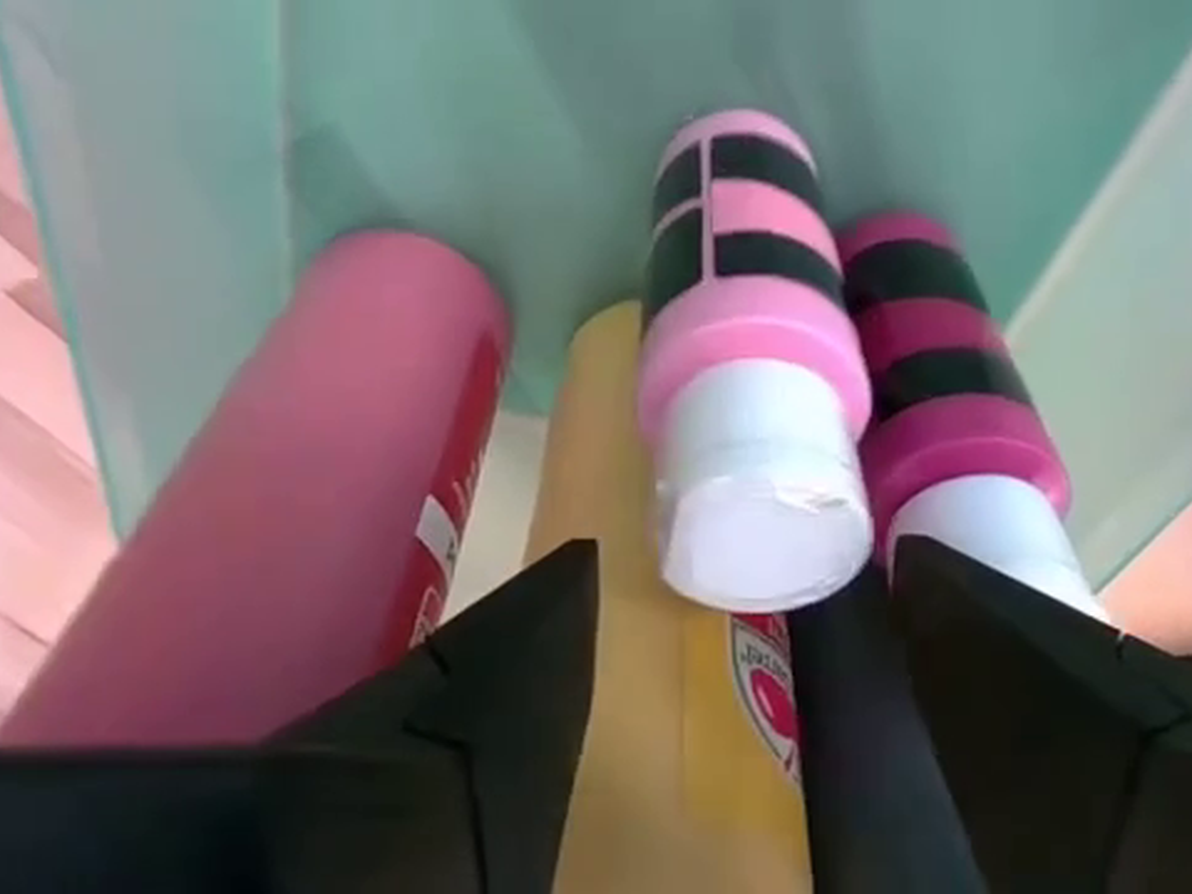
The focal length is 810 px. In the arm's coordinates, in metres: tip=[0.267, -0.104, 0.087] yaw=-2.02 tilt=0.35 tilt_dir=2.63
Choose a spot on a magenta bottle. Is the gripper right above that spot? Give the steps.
Magenta bottle: pixel (952, 386)
Going straight down, the gripper lands at: (766, 582)
Offset right in the picture ~ 0.031 m
Offset up in the picture ~ 0.007 m
Picture right, in the arm's axes = (cos(yaw), sin(yaw)) = (cos(-2.02), sin(-2.02)) = (-0.434, -0.901)
Picture up, in the arm's axes = (-sin(yaw), cos(yaw)) = (0.901, -0.434)
Move = offset right * picture right + offset up * picture up = 0.031 * (-0.434, -0.901) + 0.007 * (0.901, -0.434) = (-0.007, -0.031) m
Target = tip + move = (0.267, -0.104) + (-0.007, -0.031) = (0.260, -0.135) m
Distance to move = sqrt((-0.007)**2 + (-0.031)**2) = 0.032 m
Lined up (within 0.02 m)? 0.032 >= 0.02, so no
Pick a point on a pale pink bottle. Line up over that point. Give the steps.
Pale pink bottle: pixel (756, 373)
Going straight down, the gripper lands at: (766, 582)
Offset right in the picture ~ -0.002 m
Offset up in the picture ~ 0.022 m
Picture right, in the arm's axes = (cos(yaw), sin(yaw)) = (cos(-2.02), sin(-2.02)) = (-0.434, -0.901)
Picture up, in the arm's axes = (-sin(yaw), cos(yaw)) = (0.901, -0.434)
Move = offset right * picture right + offset up * picture up = -0.002 * (-0.434, -0.901) + 0.022 * (0.901, -0.434) = (0.021, -0.008) m
Target = tip + move = (0.267, -0.104) + (0.021, -0.008) = (0.288, -0.112) m
Distance to move = sqrt(0.021**2 + (-0.008)**2) = 0.022 m
Lined up already (within 0.02 m)? 0.022 >= 0.02, so no
